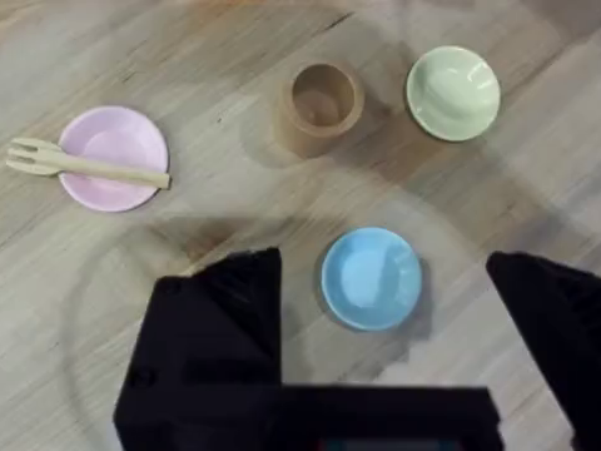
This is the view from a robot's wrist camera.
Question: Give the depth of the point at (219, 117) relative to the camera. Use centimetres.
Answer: about 35.7 centimeters

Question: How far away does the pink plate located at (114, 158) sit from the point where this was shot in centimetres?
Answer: about 33.7 centimeters

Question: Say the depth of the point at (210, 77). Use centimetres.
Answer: about 35.9 centimeters

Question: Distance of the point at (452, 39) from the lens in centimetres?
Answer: about 39.6 centimeters

